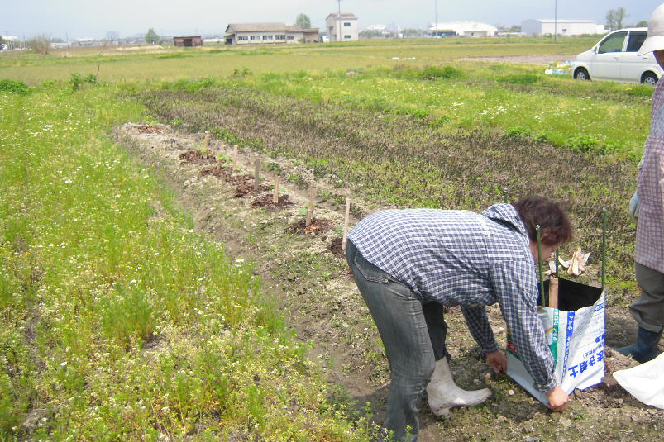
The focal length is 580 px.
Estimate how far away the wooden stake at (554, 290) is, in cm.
281.1
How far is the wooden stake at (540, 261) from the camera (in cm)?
260.0
